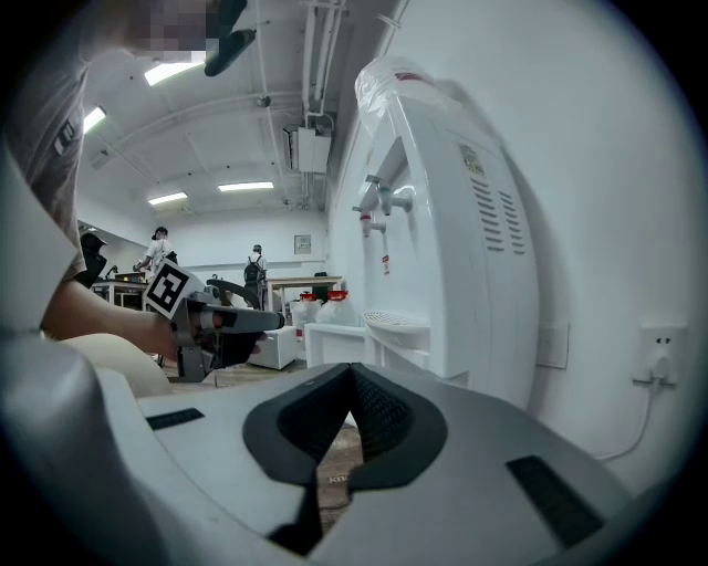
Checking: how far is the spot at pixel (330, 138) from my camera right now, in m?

2.149 metres

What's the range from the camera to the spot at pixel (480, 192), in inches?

8.1 inches

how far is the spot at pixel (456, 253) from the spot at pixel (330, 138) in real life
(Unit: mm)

2996 millimetres

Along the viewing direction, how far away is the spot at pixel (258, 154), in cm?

277.3 centimetres

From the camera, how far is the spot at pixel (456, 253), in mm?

178 millimetres

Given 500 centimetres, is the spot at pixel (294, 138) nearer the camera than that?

Yes

